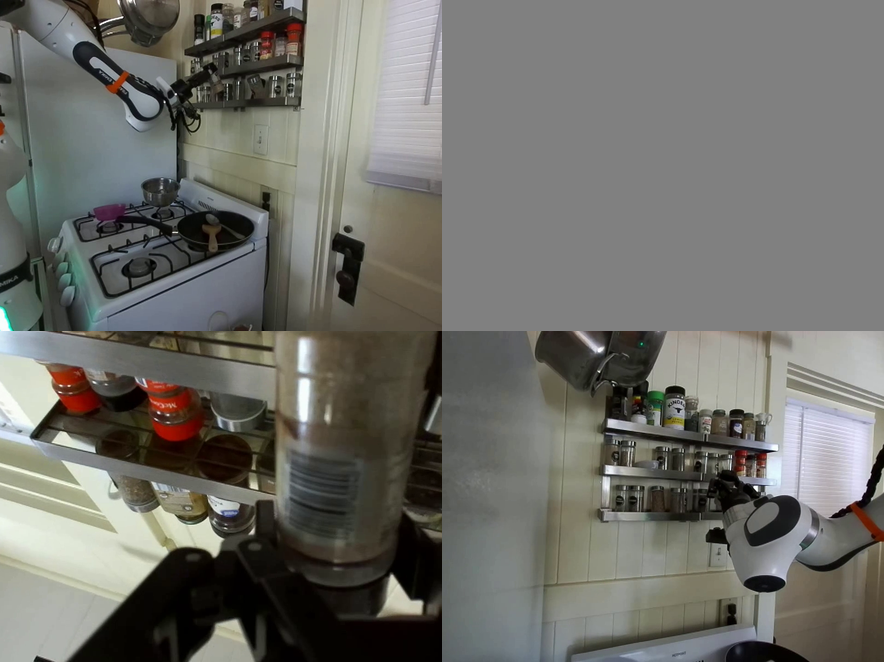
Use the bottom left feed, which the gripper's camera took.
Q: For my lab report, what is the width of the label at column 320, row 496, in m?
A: Just about 0.022m.
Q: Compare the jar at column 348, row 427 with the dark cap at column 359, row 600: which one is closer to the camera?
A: It's the jar.
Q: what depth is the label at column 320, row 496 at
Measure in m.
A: It's about 0.122m away.
